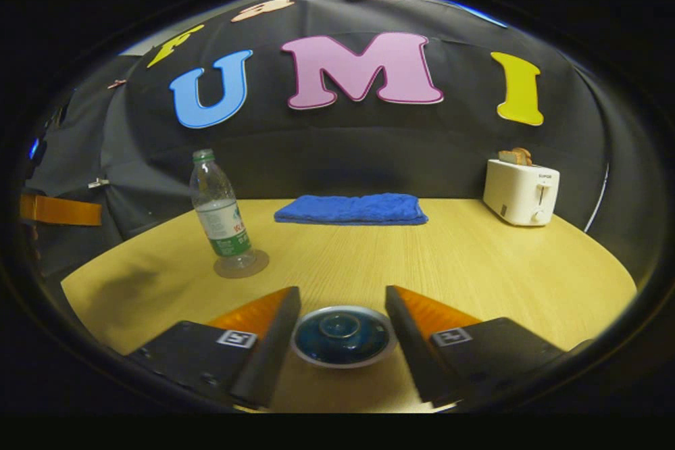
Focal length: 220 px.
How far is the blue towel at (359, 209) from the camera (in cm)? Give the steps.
Actual size ≈ 36.9 cm
Opposite edges: (281, 209), (420, 209)
Size in the image = 420 - 281 = 139 px
Depth = focal length · actual size / size in the image = 220 · 36.9 / 139 = 58.4 cm
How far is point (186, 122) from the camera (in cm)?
56.2
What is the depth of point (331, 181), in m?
0.640
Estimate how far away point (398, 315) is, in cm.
11.2
